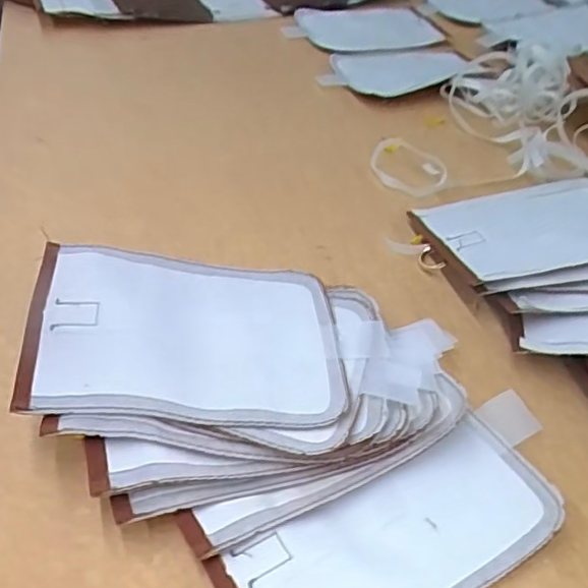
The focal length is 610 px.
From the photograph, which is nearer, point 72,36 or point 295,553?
point 295,553

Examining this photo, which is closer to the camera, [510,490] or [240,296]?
[510,490]

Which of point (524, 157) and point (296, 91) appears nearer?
point (524, 157)

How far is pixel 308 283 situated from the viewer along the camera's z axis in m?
0.433

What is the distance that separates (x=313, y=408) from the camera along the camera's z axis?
0.348 meters

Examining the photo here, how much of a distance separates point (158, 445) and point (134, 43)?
0.581 metres

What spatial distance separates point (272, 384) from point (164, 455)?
0.073 m

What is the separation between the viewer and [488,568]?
31.1cm

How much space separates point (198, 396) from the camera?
335 mm

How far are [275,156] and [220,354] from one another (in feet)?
0.925

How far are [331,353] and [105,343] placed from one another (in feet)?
0.445

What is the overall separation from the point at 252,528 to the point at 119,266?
7.23 inches

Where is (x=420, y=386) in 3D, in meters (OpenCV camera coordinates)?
(0.077, 0.056, 0.372)

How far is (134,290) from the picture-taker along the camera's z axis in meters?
0.380

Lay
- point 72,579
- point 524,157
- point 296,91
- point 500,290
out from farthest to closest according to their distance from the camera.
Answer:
point 296,91 > point 524,157 > point 500,290 > point 72,579

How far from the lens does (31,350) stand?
342mm

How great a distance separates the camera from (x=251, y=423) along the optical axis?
1.097ft

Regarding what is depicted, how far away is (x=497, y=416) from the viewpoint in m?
0.378

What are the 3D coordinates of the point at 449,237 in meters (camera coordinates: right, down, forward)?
(0.122, -0.044, 0.481)

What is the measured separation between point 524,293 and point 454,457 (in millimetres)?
138

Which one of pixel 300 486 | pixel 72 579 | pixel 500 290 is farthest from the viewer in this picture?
pixel 500 290

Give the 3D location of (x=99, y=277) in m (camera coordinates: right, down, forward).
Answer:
(-0.121, -0.010, 0.379)

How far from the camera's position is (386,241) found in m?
0.505
